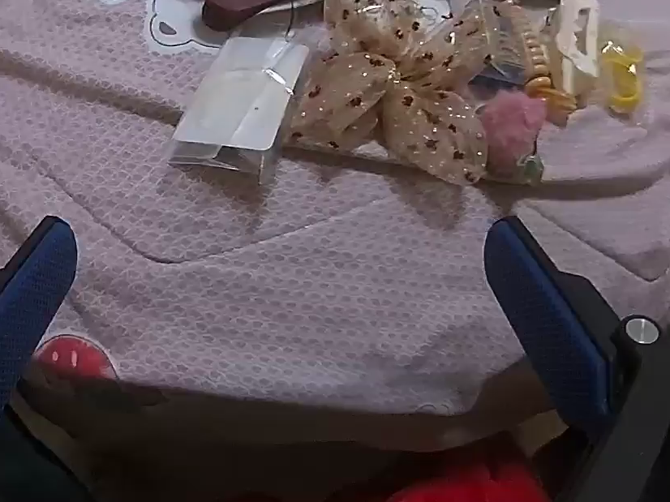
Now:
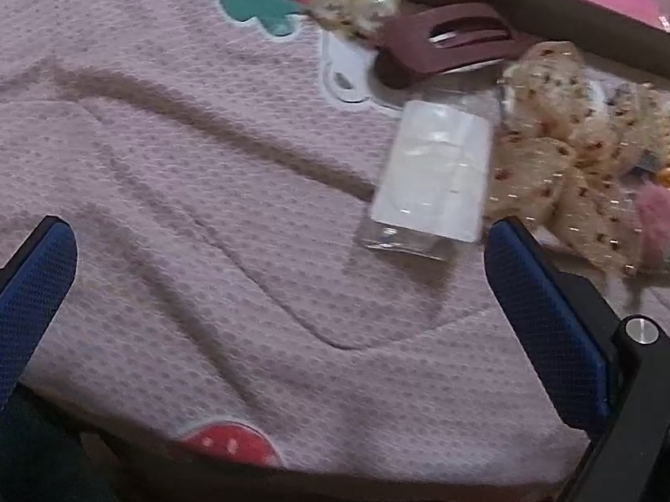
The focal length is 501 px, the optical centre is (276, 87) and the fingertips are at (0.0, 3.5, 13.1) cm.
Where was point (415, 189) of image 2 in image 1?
[218, 110]
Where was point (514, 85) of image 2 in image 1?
[328, 10]
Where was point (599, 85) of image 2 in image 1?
[445, 5]
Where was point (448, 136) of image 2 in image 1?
[260, 63]
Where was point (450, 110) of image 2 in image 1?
[269, 42]
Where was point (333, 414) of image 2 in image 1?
[161, 326]
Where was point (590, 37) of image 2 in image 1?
out of view
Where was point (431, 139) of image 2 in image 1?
[240, 68]
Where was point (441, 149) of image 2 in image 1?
[250, 75]
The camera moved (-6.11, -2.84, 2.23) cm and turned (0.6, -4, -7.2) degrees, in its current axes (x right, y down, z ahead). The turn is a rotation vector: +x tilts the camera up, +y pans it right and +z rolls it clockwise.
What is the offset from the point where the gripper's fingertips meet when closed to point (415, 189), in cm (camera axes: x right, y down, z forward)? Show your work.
In image 1: (218, 110)
Lens distortion: small
Corrected for the turn = (218, 110) rotated by (-0.6, 4, 7.2) degrees = (250, 110)
Disparity in x = 250 - 415 = -165 px
Pixels from centre = 250 - 276 = -26 px
Depth = (focal length × move right - pixels from centre × move ahead) / disparity = (501 × (-6.11) - (-26) × 2.23) / (-165) = (-3061.11 - (-57.98)) / (-165) = -3003.13 / (-165) = 18.2 cm
Right of the camera ≈ 5.3 cm
Down from the camera ≈ 3.9 cm
From the fingertips = (right, down, depth) - fingertips = (5.3, 3.9, 18.2) - (0.0, 3.5, 13.1) = (5.3, 0.4, 5.1) cm
Between the fingers? no
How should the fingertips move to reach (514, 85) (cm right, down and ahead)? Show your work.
In image 1: (328, 10)
Lens distortion: too large to triangulate
Depth ≈ 19.8 cm
Right of the camera ≈ 10.2 cm
Down from the camera ≈ -0.1 cm
From the fingertips = (right, down, depth) - fingertips = (10.2, -0.1, 19.8) - (0.0, 3.5, 13.1) = (10.2, -3.6, 6.7) cm
Between the fingers? no
